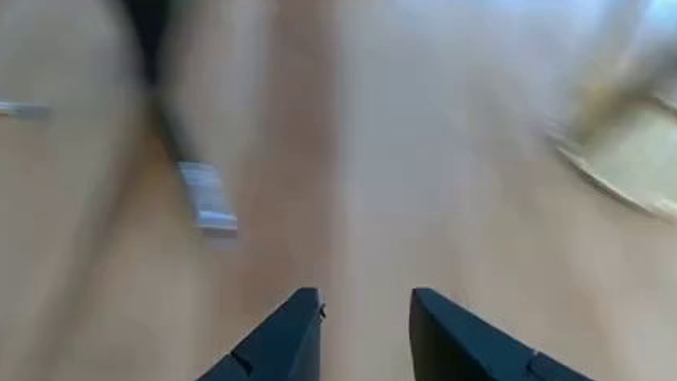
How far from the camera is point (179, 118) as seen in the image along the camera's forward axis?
22.3 cm

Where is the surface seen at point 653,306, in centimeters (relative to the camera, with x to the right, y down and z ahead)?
(10.9, 4.0, 17.9)

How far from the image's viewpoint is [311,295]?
100 mm

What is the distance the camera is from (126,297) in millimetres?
161

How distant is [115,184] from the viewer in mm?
193

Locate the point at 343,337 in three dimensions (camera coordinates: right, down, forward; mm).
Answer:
(1, 46, 159)

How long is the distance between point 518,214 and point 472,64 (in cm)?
10.2

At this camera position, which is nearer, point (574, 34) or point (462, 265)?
point (462, 265)

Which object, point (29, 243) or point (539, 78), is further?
point (539, 78)

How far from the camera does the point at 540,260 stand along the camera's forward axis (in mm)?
189

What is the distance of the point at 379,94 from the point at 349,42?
4.6cm

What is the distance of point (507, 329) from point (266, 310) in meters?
0.078

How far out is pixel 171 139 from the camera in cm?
21.3

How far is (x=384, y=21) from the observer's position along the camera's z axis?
0.295m

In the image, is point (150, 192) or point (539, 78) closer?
point (150, 192)

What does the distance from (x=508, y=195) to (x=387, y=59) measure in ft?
0.328

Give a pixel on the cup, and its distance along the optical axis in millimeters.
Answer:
(652,157), 202 millimeters

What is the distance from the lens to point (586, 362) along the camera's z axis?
0.162 metres
